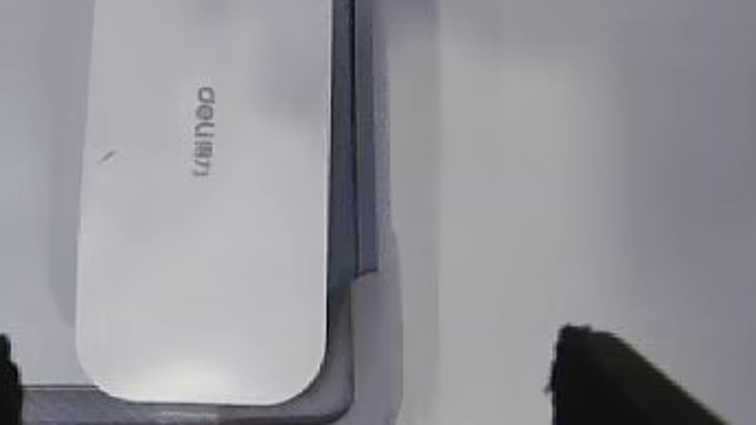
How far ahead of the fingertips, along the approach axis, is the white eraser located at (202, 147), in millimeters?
140 mm
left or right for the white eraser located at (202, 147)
left
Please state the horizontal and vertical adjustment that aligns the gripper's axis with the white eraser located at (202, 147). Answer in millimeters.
left by 16 mm, down by 28 mm
